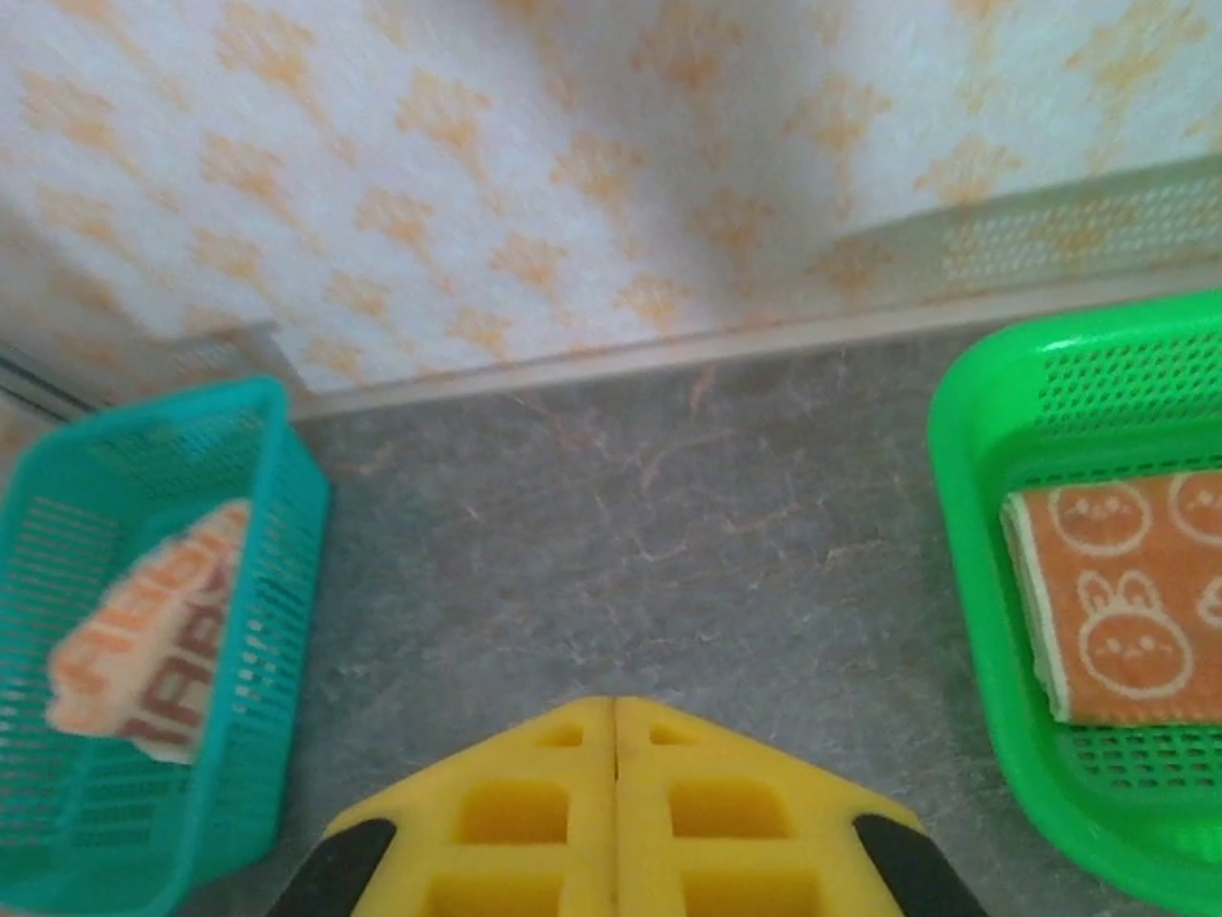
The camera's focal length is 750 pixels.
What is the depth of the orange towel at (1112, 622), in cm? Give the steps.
Real size ~ 12.6 cm
Opposite edges: (1112, 482), (1112, 723)
Apparent size = 723 - 482 = 241 px
Distance = focal length * real size / apparent size = 750 * 12.6 / 241 = 39.2 cm
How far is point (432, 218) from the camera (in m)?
0.50
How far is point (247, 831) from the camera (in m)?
0.45
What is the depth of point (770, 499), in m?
0.49
